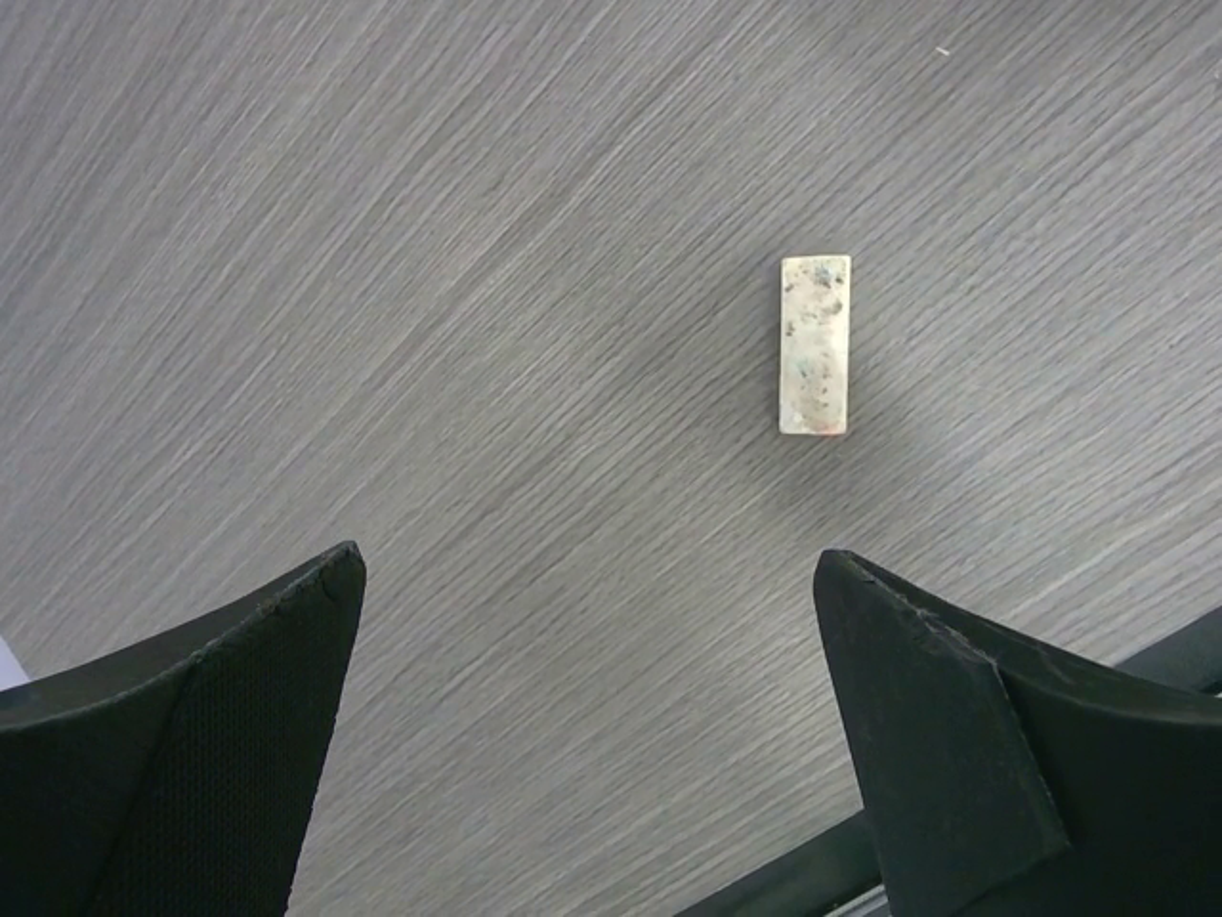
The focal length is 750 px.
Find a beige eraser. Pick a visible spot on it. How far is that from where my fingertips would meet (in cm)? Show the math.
Where the fingertips would meet: pixel (595, 554), depth ≈ 14.9 cm
Beige eraser: pixel (812, 281), depth ≈ 22.4 cm
Ahead = object depth − fingertip depth = 22.4 − 14.9 = 7.5 cm
Right of the fingertips ≈ 6.3 cm
Down from the fingertips ≈ -7.2 cm
Distance = √(ahead² + right² + down²) = √(7.5² + 6.3² + (-7.2)²) = 12.2 cm
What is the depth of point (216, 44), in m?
0.293
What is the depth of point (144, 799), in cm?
7.5
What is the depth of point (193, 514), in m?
0.324
